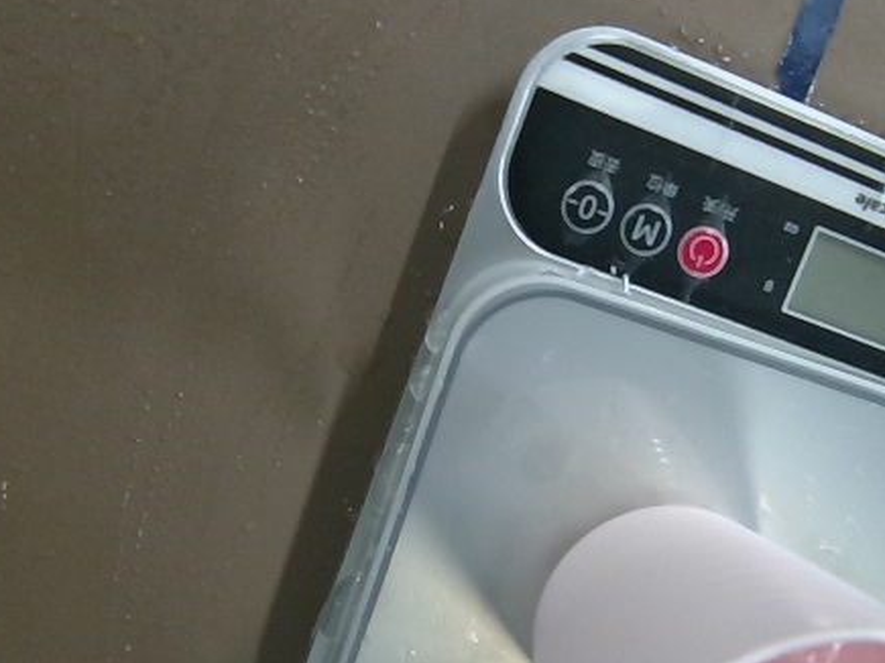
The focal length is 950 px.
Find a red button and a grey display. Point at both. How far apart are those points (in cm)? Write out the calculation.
Red button: at (700, 251), depth ≈ 21.8 cm
Grey display: at (859, 291), depth ≈ 22.6 cm
Gap in the image plane ≈ 4.0 cm
Depth gap = 22.6 − 21.8 = 0.8 cm
Straight-line distance = √(gap in the image plane² + depth gap²) = √(4.0² + 0.8²) = 4.1 cm
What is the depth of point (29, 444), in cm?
22.3
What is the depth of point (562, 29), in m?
0.224
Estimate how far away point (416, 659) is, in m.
0.211
